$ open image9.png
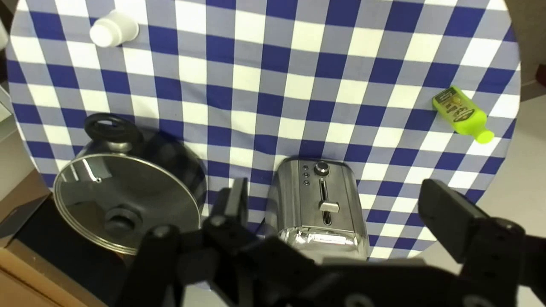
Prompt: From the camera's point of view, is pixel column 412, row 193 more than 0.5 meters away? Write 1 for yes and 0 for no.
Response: 1

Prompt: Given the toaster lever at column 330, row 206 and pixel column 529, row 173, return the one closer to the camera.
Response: The toaster lever at column 330, row 206

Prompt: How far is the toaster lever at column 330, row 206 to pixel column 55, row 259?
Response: 0.834 meters

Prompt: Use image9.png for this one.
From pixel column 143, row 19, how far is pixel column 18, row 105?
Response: 0.300 meters

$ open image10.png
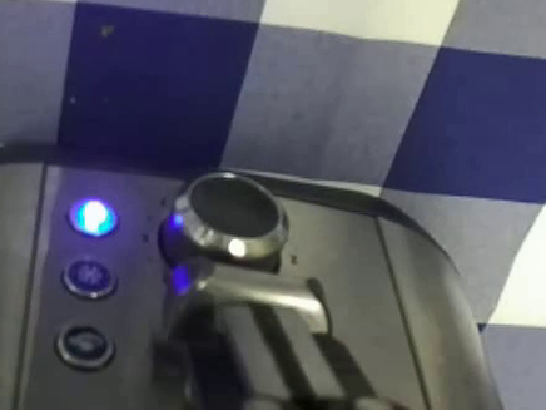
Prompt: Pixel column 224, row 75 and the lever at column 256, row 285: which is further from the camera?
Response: Pixel column 224, row 75

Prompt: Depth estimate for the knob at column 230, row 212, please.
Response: 0.195 meters

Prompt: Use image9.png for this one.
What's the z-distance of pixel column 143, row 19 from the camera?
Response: 0.464 meters

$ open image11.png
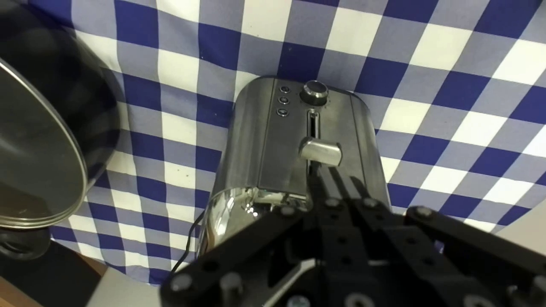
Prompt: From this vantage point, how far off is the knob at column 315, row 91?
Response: 0.291 meters

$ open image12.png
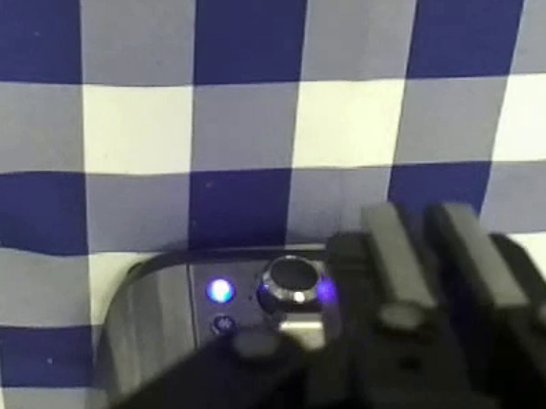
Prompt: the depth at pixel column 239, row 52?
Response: 0.398 meters

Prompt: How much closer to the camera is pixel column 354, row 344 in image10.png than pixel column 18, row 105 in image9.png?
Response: 0.363 meters

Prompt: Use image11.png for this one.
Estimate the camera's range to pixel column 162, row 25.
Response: 0.321 meters

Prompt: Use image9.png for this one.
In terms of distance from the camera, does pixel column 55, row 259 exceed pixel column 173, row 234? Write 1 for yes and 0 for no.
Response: 1

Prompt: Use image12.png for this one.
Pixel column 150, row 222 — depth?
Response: 0.438 meters

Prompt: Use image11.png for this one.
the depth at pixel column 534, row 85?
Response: 0.320 meters

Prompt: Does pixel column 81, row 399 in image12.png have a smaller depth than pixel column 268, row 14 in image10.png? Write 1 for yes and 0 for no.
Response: 0

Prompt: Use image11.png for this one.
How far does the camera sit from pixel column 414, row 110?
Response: 0.349 meters

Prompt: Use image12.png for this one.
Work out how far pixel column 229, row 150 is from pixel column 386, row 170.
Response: 0.069 meters

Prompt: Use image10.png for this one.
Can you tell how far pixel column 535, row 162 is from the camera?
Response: 0.253 meters

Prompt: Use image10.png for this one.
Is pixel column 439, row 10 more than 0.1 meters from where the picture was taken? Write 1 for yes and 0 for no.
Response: 1

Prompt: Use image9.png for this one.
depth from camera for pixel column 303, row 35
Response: 0.468 meters

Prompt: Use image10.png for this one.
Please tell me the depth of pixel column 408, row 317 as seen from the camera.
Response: 0.206 meters

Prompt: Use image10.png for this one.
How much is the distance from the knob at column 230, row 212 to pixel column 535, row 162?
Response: 0.095 meters

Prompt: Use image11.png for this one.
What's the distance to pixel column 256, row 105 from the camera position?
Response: 0.291 meters

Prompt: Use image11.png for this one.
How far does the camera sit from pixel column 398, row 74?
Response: 0.327 meters

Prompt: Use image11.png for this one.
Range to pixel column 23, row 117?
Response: 0.367 meters

